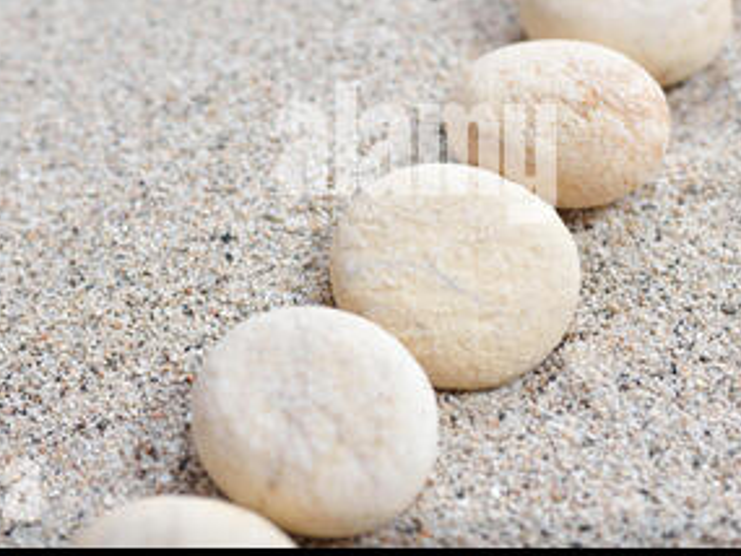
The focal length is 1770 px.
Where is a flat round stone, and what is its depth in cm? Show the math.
Location: (315, 422)
Opposite edges: (204, 367), (427, 474)
Size in pixels = sqrt((427 - 204)^2 + (474 - 367)^2) = 247 px
True size ≈ 3.6 cm
Depth = focal length * true size / size in pixels = 1770 * 3.6 / 247 = 25.8 cm
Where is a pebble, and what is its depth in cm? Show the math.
Location: (458, 271)
Opposite edges: (347, 211), (568, 328)
Size in pixels = sqrt((568 - 347)^2 + (328 - 211)^2) = 250 px
True size ≈ 4.0 cm
Depth = focal length * true size / size in pixels = 1770 * 4.0 / 250 = 28.3 cm
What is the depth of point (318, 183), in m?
0.313
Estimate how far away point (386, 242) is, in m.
0.284
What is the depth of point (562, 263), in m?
0.285
